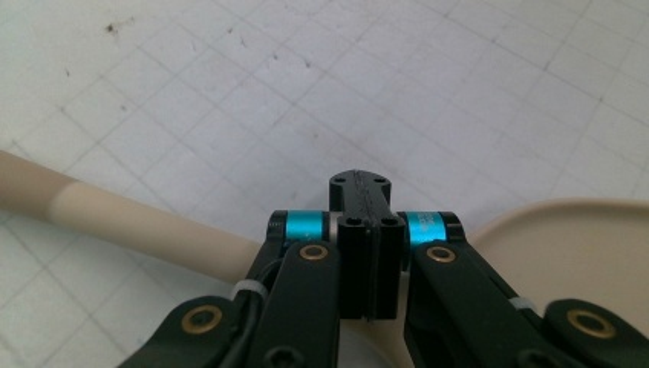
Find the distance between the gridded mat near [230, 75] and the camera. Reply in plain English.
Measured from the camera, the gridded mat near [230, 75] is 13.7 centimetres away.
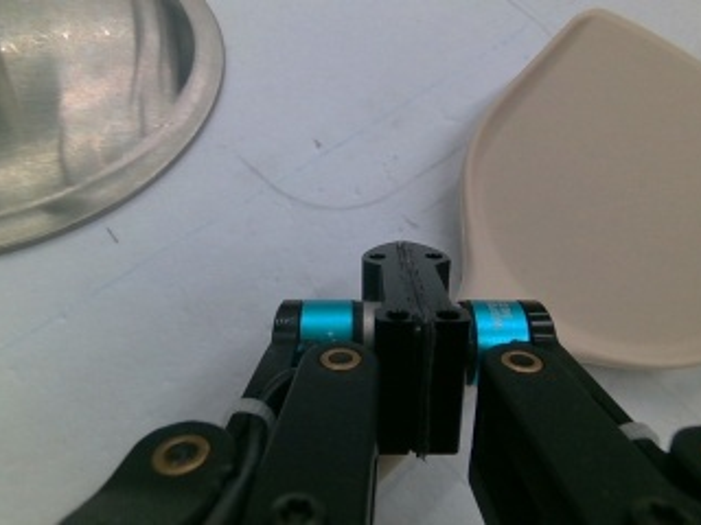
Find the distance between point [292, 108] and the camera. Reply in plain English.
Measured from the camera, point [292, 108] is 15.9 centimetres away.
